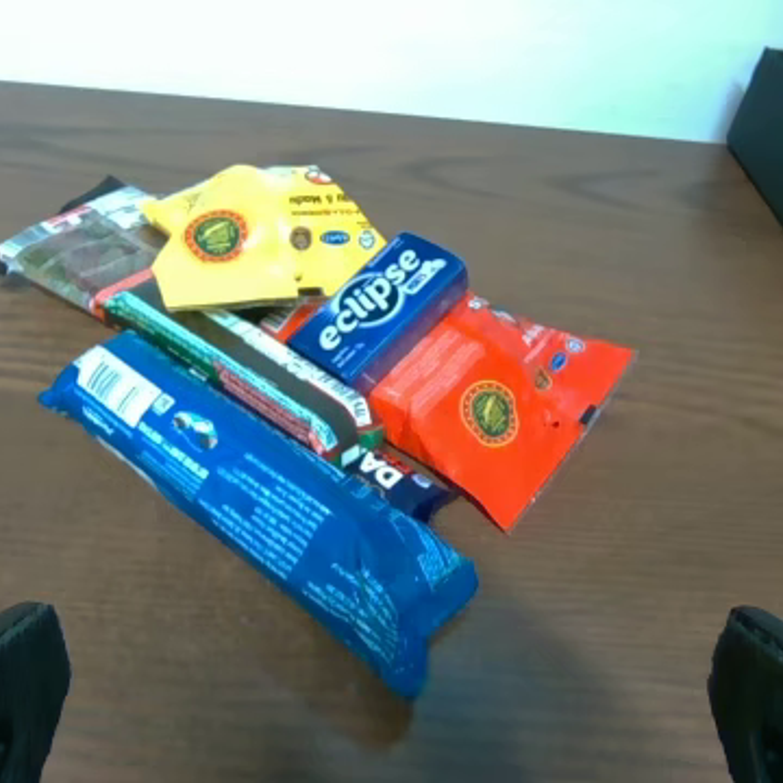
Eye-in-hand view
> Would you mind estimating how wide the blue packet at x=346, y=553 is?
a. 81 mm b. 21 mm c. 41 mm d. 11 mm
c
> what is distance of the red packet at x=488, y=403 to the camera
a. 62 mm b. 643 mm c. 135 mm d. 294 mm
d
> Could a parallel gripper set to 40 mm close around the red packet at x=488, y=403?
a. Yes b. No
b
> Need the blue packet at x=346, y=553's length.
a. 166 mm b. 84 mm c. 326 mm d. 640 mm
a
